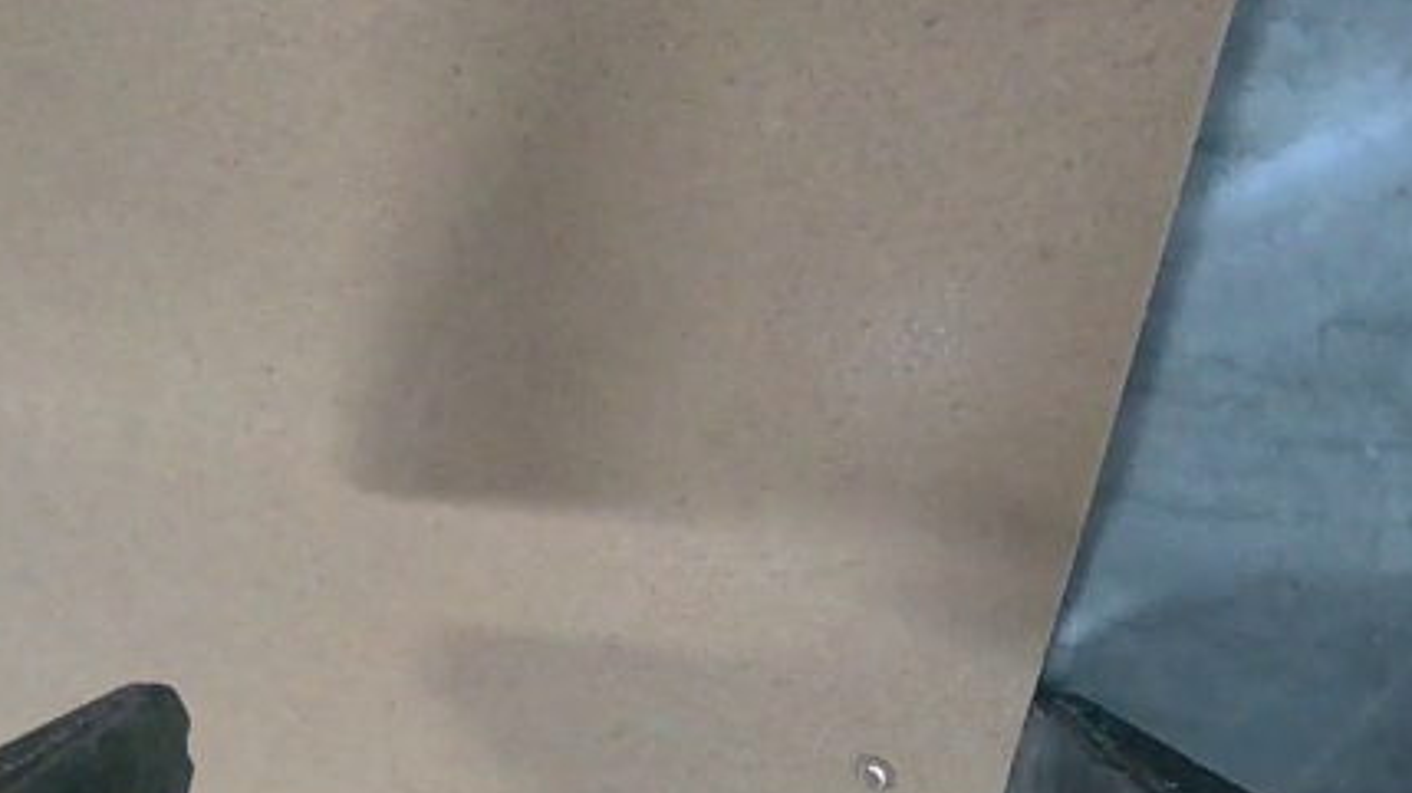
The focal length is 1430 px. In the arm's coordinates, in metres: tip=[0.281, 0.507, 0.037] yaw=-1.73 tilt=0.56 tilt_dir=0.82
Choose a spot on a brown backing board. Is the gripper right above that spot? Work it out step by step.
Brown backing board: pixel (304, 231)
Where the gripper would land: (685, 617)
Offset right in the image ≈ -0.048 m
Offset up in the image ≈ 0.039 m
Image right, in the arm's axes = (cos(yaw), sin(yaw)) = (cos(-1.73), sin(-1.73)) = (-0.159, -0.987)
Image up, in the arm's axes = (-sin(yaw), cos(yaw)) = (0.987, -0.159)
Move = offset right × image right + offset up × image up = -0.048 × (-0.159, -0.987) + 0.039 × (0.987, -0.159) = (0.046, 0.041) m
New position = tip + move = (0.281, 0.507) + (0.046, 0.041) = (0.327, 0.548) m
Length of the move = √(0.046² + 0.041²) = 0.062 m
Lined up (within 0.02 m)? 0.062 ≥ 0.02, so no
